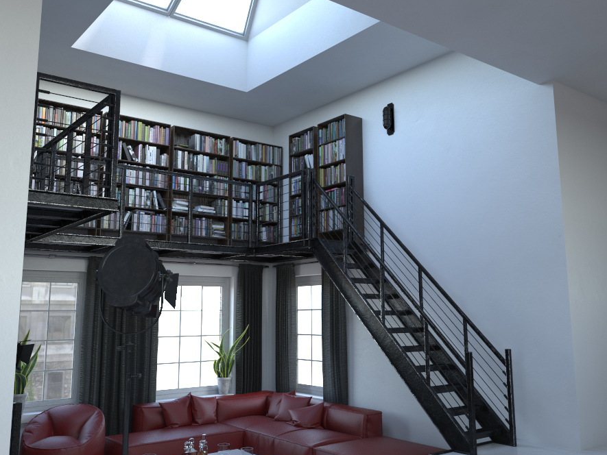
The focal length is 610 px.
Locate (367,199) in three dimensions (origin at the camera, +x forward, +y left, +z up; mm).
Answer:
(7532, -793, 354)

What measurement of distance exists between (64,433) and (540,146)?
5673 millimetres

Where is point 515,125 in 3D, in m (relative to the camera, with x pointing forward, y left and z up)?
(5.92, -2.08, 1.00)

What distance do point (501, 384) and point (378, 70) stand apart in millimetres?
3759

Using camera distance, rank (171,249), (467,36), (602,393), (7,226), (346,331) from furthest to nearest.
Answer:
(346,331)
(171,249)
(602,393)
(467,36)
(7,226)

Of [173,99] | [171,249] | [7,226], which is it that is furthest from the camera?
[173,99]

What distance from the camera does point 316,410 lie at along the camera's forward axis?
7231 mm

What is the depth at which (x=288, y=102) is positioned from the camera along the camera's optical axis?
8245mm

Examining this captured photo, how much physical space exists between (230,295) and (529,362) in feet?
14.3

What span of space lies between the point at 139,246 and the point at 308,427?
459 centimetres

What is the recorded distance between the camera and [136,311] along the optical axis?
3211 millimetres

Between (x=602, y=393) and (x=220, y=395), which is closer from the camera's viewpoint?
(x=602, y=393)

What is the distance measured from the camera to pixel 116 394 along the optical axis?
291 inches

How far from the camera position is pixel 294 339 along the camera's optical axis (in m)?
8.38

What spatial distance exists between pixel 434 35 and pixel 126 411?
11.5 ft

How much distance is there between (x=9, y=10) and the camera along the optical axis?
2.74 meters

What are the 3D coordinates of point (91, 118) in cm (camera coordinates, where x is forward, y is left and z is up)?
(504, 176, 90)

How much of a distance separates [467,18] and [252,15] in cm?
384

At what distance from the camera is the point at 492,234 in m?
6.03

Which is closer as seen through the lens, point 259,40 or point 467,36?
point 467,36

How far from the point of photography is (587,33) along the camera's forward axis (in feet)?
15.4

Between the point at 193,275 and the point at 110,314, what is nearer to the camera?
the point at 110,314

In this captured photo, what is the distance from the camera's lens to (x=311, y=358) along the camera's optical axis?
8394 millimetres
